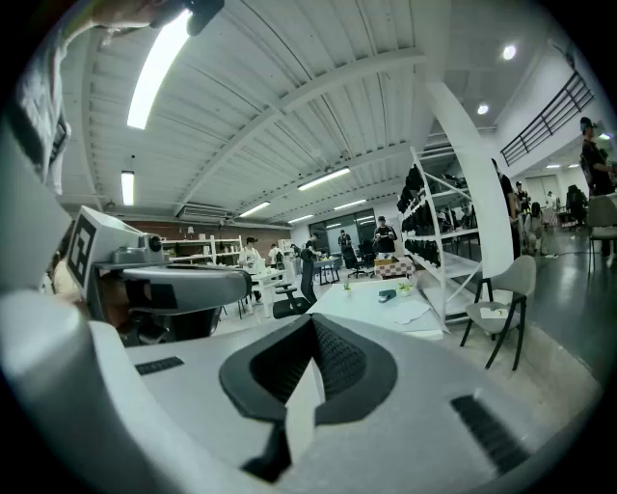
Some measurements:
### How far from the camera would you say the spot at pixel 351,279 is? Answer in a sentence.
The range from the camera to the spot at pixel 351,279 is 4.34 meters.

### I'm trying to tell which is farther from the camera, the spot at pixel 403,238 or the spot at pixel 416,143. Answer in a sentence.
Of the two, the spot at pixel 403,238 and the spot at pixel 416,143, the farther is the spot at pixel 403,238.

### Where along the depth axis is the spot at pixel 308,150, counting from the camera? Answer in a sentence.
From the look of it, the spot at pixel 308,150 is 2.52 meters from the camera.

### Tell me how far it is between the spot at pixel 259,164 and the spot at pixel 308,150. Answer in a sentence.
The distance from the spot at pixel 259,164 to the spot at pixel 308,150 is 1.02 meters.

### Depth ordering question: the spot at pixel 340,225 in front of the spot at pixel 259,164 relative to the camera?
No.

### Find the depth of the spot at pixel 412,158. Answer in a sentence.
In this image, the depth of the spot at pixel 412,158 is roughly 2.88 meters.

